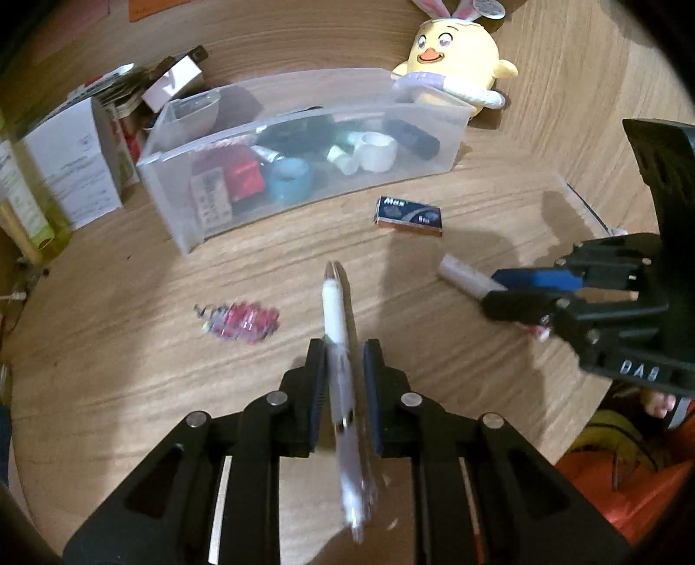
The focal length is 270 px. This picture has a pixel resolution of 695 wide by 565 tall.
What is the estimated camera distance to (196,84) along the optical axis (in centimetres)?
22.1

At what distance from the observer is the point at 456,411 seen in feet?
0.37

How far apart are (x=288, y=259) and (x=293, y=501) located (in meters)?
0.14

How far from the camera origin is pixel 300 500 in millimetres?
86

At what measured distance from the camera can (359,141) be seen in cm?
16.7

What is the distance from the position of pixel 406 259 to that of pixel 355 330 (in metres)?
0.06

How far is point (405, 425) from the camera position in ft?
0.23

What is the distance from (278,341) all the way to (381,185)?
153 mm

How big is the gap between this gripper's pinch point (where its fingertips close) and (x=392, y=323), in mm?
29

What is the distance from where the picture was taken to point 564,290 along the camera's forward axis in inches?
4.09

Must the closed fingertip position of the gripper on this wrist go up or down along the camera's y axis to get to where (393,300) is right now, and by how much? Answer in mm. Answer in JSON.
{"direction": "up", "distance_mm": 24}

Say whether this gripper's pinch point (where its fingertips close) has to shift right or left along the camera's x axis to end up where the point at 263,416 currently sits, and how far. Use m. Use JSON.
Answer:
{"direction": "left", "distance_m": 0.024}

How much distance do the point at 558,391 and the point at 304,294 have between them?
16.7 centimetres

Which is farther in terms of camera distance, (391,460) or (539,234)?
(539,234)

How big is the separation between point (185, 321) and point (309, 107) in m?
0.27

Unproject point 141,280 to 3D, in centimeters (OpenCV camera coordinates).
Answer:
(-14.7, -0.1, 15.0)

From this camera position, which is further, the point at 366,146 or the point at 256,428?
the point at 366,146

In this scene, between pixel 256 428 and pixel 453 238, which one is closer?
pixel 256 428

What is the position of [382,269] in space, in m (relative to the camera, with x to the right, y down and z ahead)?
(0.022, -0.007, 0.162)

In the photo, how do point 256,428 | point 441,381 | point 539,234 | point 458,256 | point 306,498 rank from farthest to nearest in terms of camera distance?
point 539,234 > point 458,256 > point 441,381 > point 306,498 > point 256,428

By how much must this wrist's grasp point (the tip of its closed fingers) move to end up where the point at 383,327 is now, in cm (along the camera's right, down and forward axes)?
(2.0, -1.1, 0.9)

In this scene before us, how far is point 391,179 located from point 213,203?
14.3 cm

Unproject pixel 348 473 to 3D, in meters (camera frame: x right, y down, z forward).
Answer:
(0.000, 0.078, 0.088)

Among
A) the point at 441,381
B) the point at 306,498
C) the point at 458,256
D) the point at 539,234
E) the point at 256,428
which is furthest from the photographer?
the point at 539,234

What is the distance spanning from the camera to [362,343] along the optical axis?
13.3 centimetres

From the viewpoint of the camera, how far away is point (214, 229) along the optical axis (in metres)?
0.17

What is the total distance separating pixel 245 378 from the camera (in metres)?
0.12
